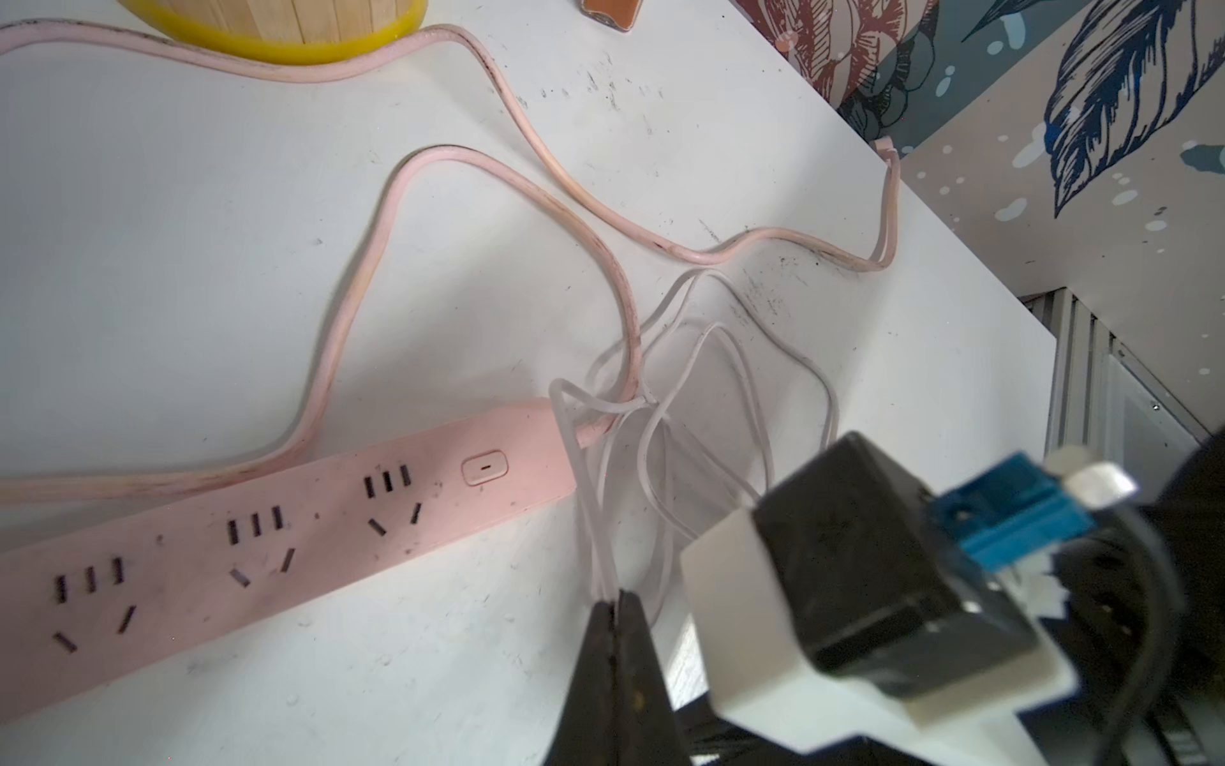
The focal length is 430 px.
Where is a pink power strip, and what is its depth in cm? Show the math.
Pixel: (125, 592)
Edges: (245, 482), (291, 606)
Apparent size = √((291 − 245)² + (606 − 482)²) = 132 px
Physical size ≈ 4.3 cm
Distance from the camera = focal length × physical size ÷ apparent size = 430 × 4.3 ÷ 132 = 14.0 cm
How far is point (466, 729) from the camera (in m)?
0.18
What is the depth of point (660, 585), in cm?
22.1
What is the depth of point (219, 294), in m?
0.19
